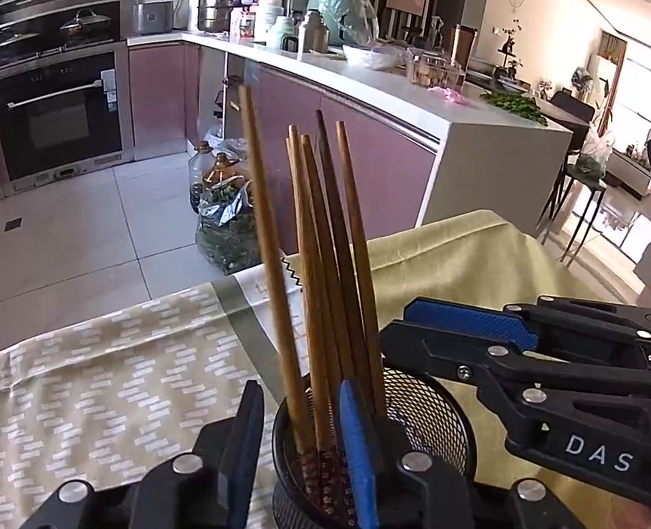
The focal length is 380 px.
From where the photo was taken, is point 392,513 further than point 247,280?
No

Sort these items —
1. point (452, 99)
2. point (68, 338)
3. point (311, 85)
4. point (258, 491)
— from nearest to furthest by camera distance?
1. point (258, 491)
2. point (68, 338)
3. point (452, 99)
4. point (311, 85)

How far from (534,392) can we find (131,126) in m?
2.41

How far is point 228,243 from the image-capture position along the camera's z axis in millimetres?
1349

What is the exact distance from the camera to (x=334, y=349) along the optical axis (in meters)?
0.16

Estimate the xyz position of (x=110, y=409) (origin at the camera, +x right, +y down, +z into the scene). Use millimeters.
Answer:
(-151, 100, 225)

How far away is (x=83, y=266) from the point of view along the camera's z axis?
135.9 centimetres

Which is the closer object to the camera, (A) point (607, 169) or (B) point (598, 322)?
(B) point (598, 322)

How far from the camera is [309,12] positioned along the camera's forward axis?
112.7 centimetres

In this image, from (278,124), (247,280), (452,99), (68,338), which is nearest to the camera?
(68,338)

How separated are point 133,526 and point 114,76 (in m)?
2.32

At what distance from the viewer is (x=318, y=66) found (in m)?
0.91

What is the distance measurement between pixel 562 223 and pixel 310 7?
250.1cm

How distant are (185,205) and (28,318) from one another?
0.94 metres

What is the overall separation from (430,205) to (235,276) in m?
0.51

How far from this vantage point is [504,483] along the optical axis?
0.724 feet

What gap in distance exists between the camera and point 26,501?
0.502 ft

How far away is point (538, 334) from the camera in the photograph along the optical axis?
145 mm

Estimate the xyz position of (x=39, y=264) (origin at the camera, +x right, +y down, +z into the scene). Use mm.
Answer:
(-1231, -24, 1326)

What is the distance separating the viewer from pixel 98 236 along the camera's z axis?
5.007 ft

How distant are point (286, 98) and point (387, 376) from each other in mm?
1098

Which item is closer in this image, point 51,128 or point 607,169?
point 51,128

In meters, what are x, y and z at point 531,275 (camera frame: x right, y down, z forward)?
(0.256, 0.010, 0.427)
